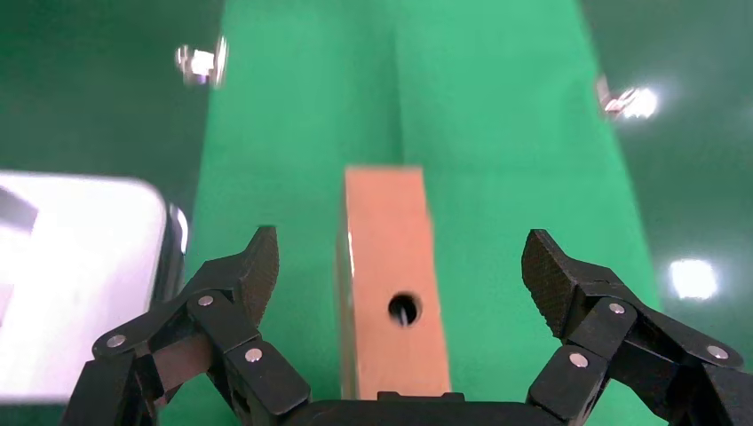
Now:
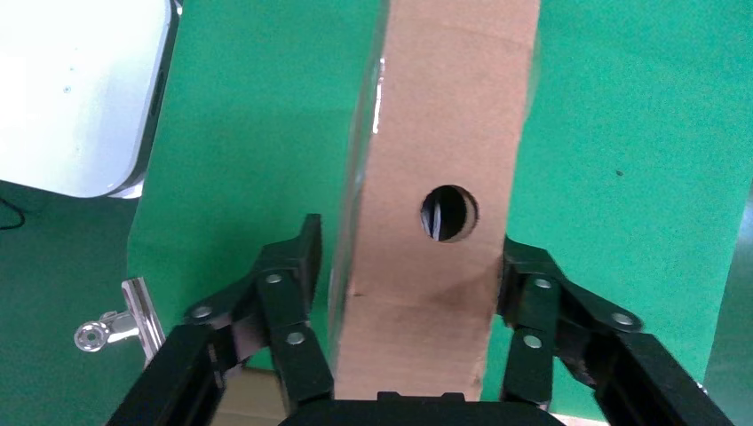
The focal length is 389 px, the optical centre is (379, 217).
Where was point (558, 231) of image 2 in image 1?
[526, 319]
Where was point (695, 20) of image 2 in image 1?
[565, 145]
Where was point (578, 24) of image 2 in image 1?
[487, 165]
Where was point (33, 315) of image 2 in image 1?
out of view
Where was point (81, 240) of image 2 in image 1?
out of view
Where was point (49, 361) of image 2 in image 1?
out of view
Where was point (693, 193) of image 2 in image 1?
[619, 262]
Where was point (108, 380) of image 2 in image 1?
out of view
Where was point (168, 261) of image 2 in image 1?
out of view
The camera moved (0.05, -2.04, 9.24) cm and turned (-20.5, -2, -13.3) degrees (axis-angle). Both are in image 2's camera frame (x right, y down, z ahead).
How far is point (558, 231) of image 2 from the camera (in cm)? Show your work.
In image 1: (526, 319)
Lens distortion: small
Without the rotation = (526, 319) rotated by (20.5, 2, 13.3) degrees = (524, 211)
Parallax in x = 524 - 558 = -34 px
Pixels from centre = 524 - 379 = 145 px
Depth = (focal length * move right - pixels from centre * move ahead) / parallax = (389 * 0.05 - 145 * 9.24) / (-34) = (19.45 - 1339.8) / (-34) = -1320.35 / (-34) = 38.8 cm
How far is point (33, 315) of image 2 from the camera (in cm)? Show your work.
In image 1: out of view, so can't triangulate
Estimated depth ≈ 38.9 cm
